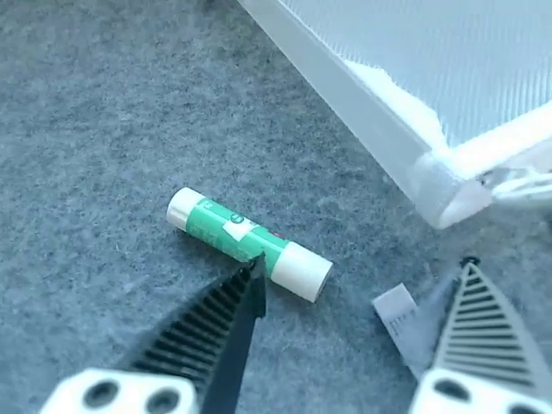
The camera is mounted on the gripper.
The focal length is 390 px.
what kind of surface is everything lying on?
grey felt-like fabric

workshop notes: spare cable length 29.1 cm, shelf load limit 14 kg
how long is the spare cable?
the spare cable is 29.1 cm long.

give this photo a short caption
gripper reaching toward a glue stick

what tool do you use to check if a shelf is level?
a spirit level

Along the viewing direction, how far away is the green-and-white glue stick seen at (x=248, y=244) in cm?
18.2 cm

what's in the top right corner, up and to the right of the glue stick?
a white mesh-like bin or basket

